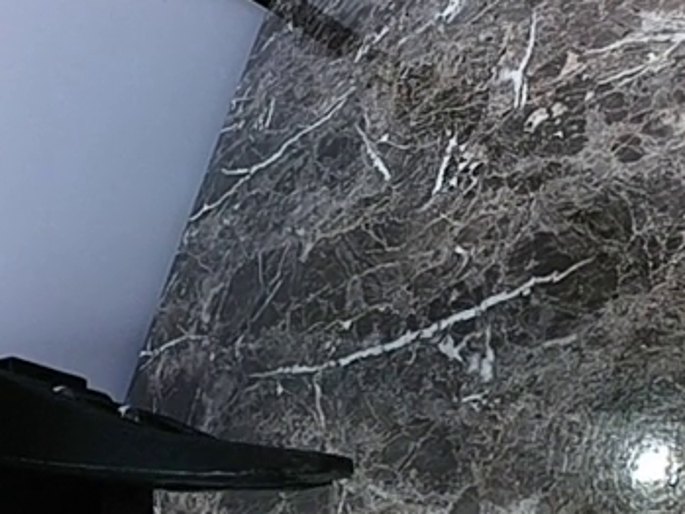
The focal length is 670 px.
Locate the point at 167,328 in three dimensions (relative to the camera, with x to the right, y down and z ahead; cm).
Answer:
(-17.7, 7.3, 66.4)

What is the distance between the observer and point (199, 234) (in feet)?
2.31

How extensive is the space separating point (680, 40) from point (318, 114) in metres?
0.35

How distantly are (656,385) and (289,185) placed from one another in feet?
1.27

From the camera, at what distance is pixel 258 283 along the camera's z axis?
539 millimetres

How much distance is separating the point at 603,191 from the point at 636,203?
2.1 centimetres

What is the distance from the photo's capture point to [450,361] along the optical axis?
1.083ft

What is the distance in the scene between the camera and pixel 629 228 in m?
0.27

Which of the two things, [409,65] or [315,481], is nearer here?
[315,481]

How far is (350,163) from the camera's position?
1.624 ft

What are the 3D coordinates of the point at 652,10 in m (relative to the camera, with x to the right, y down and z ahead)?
(0.161, -0.123, 0.305)

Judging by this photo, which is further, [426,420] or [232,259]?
[232,259]

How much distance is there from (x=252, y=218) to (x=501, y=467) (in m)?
0.38

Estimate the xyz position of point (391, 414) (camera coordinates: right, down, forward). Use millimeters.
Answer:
(27, 83, 349)

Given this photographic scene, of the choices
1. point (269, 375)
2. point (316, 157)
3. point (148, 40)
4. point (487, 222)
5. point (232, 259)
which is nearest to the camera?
point (487, 222)

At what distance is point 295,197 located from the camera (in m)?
0.55

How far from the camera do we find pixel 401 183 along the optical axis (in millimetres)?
431

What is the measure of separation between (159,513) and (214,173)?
38.5 cm

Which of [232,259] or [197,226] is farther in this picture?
[197,226]

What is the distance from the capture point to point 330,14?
2.148 ft

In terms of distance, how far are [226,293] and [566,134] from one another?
1.139 feet

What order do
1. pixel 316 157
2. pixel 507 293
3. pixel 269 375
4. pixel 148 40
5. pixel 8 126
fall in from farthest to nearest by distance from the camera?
pixel 148 40, pixel 8 126, pixel 316 157, pixel 269 375, pixel 507 293

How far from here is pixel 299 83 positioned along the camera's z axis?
64.5 centimetres
